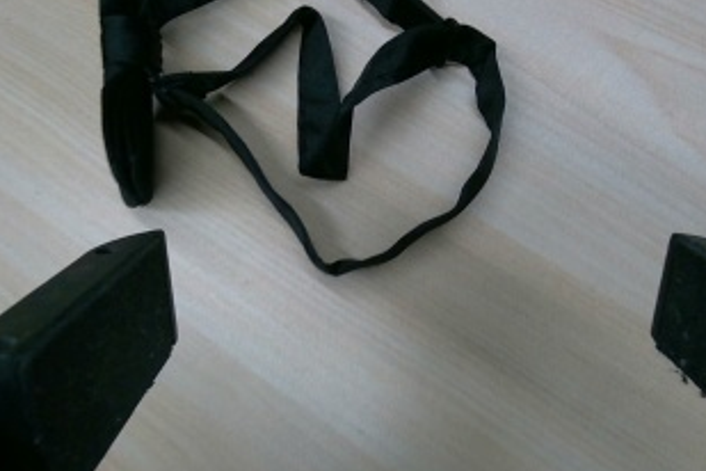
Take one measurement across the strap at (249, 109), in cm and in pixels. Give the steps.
Real span: about 12.5 cm
Opposite edges: (103, 109), (503, 109)
Apparent span = 503 - 103 = 400 px
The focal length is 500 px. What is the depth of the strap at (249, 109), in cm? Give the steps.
Distance from the camera = focal length * real span / apparent span = 500 * 12.5 / 400 = 15.6 cm
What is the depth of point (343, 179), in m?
0.17
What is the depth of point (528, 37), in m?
0.16
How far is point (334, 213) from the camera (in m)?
0.17
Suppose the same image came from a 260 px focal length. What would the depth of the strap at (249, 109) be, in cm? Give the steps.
Distance from the camera = focal length * real span / apparent span = 260 * 12.5 / 400 = 8.1 cm
